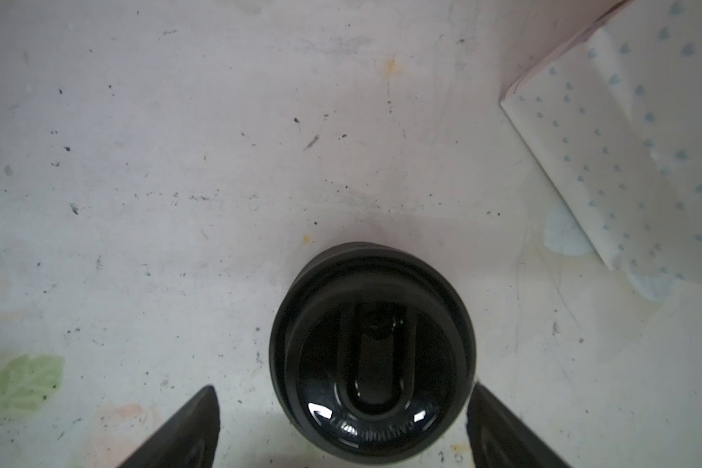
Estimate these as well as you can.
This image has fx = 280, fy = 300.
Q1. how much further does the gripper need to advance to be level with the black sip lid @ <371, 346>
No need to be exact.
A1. 2 centimetres

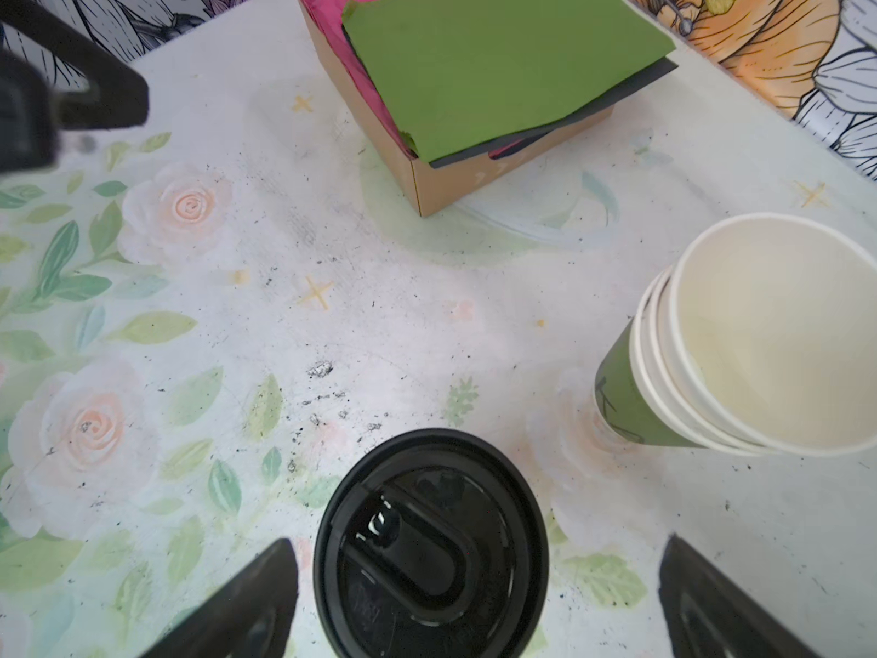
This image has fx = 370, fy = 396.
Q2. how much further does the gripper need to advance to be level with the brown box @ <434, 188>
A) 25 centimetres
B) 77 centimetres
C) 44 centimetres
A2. A)

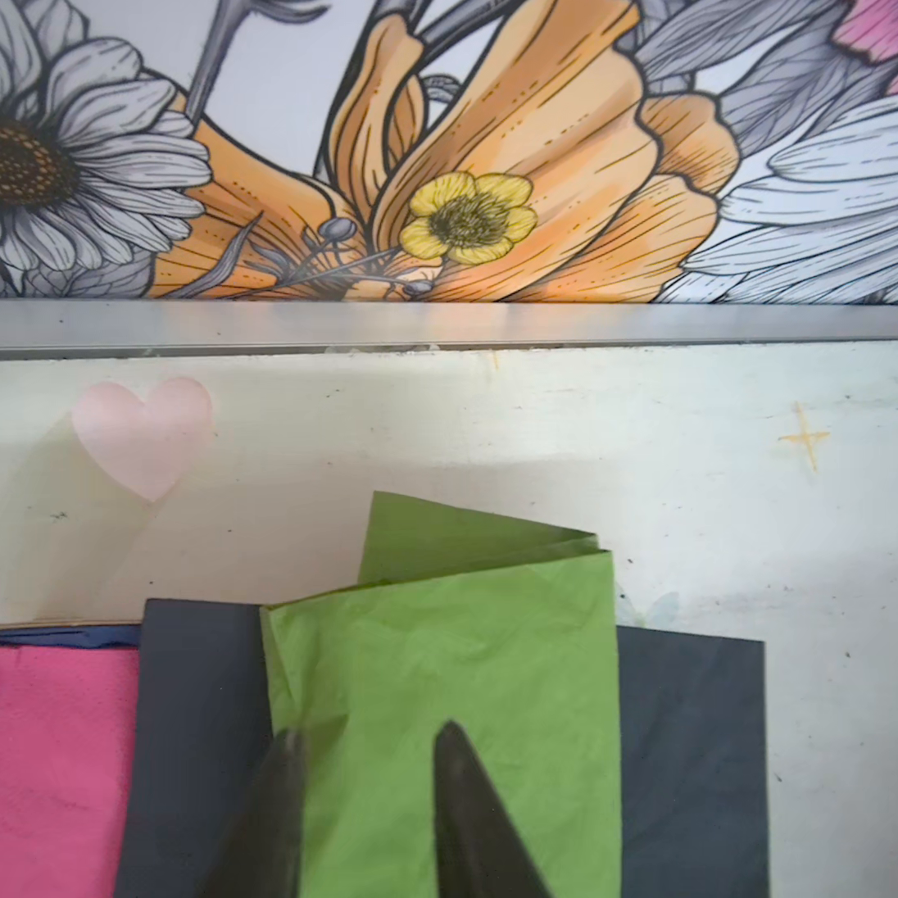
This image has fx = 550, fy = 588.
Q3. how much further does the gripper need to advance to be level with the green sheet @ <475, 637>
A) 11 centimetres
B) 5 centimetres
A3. B)

